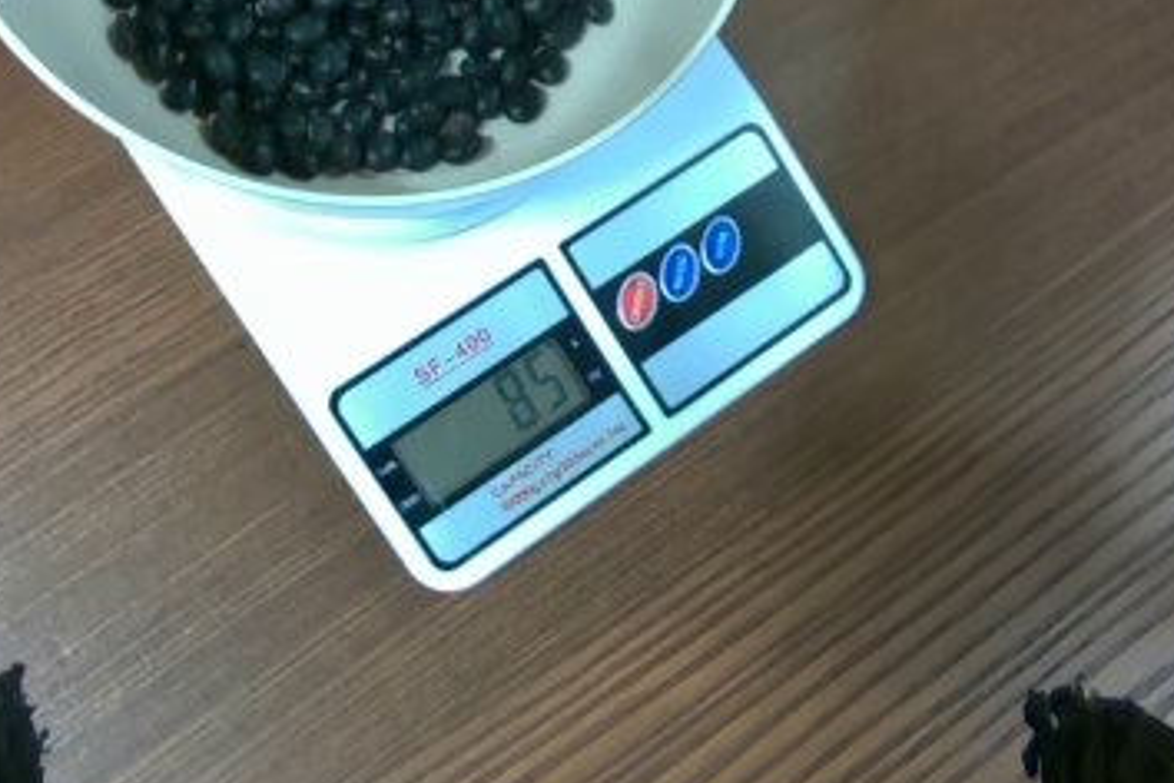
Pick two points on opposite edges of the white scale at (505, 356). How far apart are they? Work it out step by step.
Actual size ≈ 14.9 cm
Opposite edges: (287, 384), (745, 78)
Apparent size = sqrt((745 - 287)^2 + (384 - 78)^2) = 551 px
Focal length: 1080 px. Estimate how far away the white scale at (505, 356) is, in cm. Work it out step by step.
Distance = focal length * actual size / apparent size = 1080 * 14.9 / 551 = 29.2 cm
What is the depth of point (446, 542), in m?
0.280
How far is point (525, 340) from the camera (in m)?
0.285
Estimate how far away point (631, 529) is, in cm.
30.4
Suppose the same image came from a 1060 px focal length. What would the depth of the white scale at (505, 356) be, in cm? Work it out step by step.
Distance = focal length * actual size / apparent size = 1060 * 14.9 / 551 = 28.7 cm
